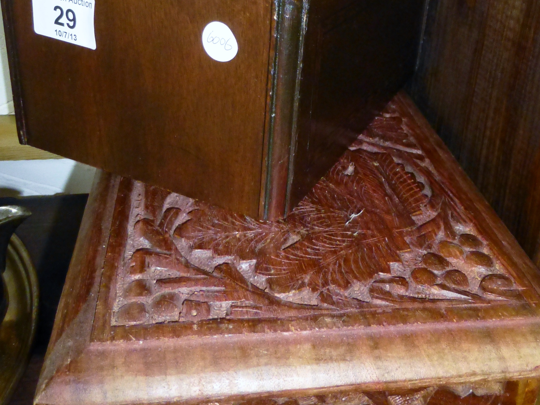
> From where this photo was taken, how far away is the small white sticker at (63,15)? No need to be exact. Tell me briefly.
Depth: 38 cm.
> From where this photo was taken, how far away is the carved box lid at (303,289)? No need to be exact. Tell me briefly.
Depth: 36 cm.
